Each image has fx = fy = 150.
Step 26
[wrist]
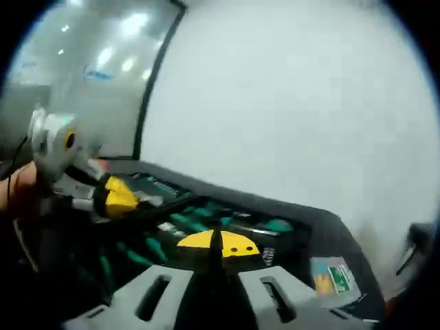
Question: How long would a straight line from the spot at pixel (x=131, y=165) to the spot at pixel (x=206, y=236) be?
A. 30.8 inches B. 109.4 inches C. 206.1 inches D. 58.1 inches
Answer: A

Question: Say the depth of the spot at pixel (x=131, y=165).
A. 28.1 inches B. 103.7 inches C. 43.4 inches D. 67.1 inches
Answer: A

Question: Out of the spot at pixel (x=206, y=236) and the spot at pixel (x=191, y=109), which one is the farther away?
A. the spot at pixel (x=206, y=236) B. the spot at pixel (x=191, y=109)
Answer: B

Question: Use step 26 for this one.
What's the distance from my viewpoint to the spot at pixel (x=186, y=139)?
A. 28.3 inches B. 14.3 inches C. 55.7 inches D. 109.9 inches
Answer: A

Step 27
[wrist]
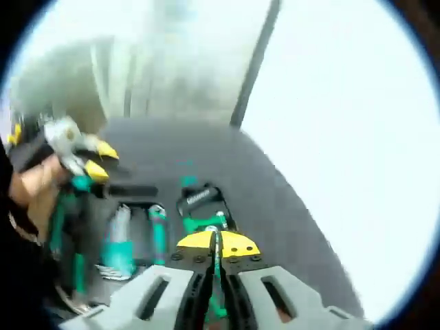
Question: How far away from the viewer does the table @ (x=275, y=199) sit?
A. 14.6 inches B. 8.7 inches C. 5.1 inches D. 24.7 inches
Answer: A

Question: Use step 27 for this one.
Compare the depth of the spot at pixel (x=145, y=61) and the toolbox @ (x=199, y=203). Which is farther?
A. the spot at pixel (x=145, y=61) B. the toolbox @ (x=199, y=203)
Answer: A

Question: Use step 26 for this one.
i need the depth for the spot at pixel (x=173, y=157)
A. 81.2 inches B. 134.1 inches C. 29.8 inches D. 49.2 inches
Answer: C

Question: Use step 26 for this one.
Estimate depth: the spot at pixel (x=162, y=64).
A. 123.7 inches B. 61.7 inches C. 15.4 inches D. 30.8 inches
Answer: D

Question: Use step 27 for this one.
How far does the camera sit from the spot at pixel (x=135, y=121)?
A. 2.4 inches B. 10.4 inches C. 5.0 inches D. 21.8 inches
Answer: D

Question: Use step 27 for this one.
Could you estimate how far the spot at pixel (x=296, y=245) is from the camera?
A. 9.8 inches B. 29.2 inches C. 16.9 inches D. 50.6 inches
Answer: A

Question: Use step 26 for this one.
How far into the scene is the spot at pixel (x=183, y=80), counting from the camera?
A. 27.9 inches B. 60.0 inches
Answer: A

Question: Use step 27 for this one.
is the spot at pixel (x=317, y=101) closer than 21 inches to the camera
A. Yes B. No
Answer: A

